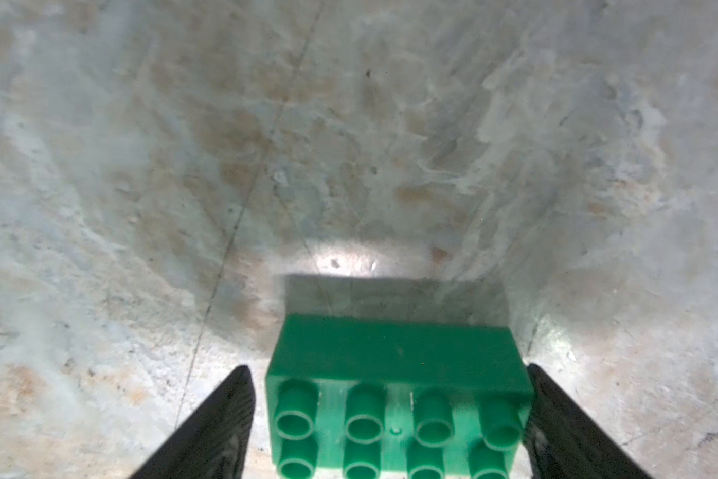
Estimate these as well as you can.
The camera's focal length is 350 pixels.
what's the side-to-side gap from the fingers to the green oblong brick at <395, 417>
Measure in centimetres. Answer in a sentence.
The left-right offset of the green oblong brick at <395, 417> with respect to the end effector is 0.3 cm right.
